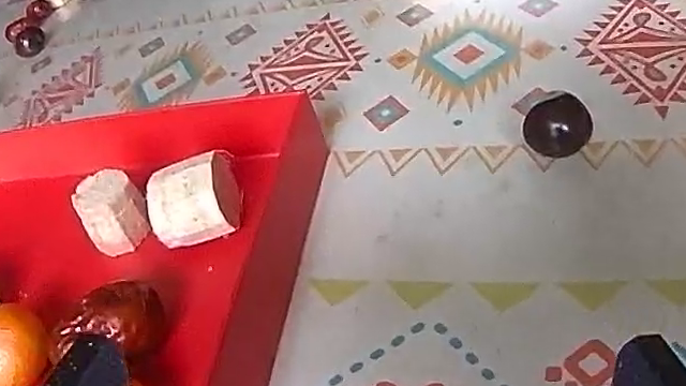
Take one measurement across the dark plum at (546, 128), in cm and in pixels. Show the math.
True size: about 2.9 cm
Edges: (522, 137), (591, 114)
Apparent size = sqrt((591 - 522)^2 + (137 - 114)^2) = 73 px
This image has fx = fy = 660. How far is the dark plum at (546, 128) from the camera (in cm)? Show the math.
Depth = focal length * true size / apparent size = 660 * 2.9 / 73 = 26.2 cm
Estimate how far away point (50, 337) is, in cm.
21.8
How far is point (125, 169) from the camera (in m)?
0.32
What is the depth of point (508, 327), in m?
0.21
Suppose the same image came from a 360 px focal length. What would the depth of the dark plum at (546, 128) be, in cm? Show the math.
Depth = focal length * true size / apparent size = 360 * 2.9 / 73 = 14.3 cm
